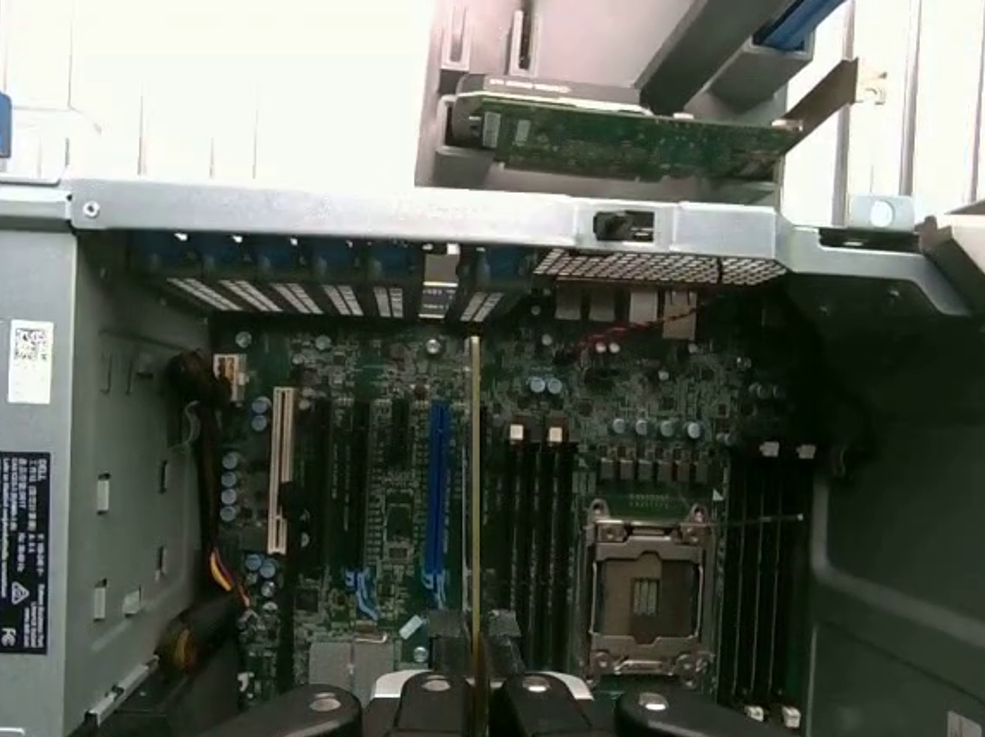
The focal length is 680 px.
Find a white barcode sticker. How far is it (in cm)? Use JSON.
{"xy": [31, 335], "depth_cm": 21.3}
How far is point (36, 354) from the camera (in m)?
0.213
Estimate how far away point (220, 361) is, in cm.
33.9
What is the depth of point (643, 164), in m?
0.347
